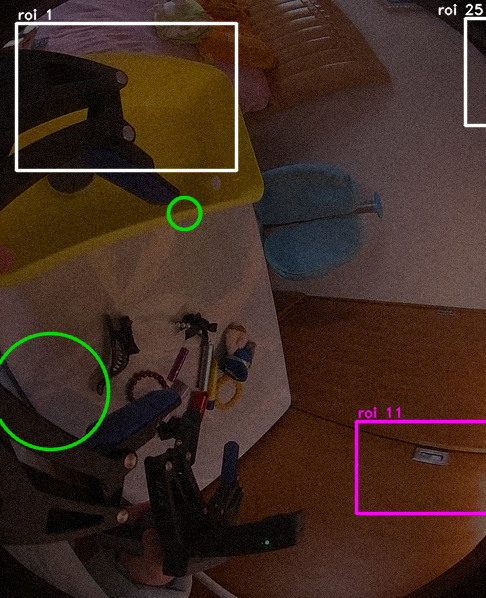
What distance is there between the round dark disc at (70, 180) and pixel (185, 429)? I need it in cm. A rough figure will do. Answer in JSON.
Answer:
{"value_cm": 30}
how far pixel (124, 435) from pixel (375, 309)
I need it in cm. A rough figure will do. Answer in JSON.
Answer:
{"value_cm": 116}
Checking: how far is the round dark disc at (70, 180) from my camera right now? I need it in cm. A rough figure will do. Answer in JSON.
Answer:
{"value_cm": 19}
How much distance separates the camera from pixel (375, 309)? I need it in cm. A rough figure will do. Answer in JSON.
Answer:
{"value_cm": 99}
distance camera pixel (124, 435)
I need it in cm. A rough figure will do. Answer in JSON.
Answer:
{"value_cm": 7}
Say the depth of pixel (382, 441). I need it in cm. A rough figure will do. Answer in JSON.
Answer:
{"value_cm": 41}
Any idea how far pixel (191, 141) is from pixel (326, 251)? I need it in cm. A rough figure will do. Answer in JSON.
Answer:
{"value_cm": 61}
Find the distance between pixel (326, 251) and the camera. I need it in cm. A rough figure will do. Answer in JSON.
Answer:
{"value_cm": 78}
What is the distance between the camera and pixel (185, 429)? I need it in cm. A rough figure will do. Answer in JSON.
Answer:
{"value_cm": 16}
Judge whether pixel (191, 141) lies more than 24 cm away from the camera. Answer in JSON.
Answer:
{"value": true}
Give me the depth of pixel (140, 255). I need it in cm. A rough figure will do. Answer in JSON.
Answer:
{"value_cm": 30}
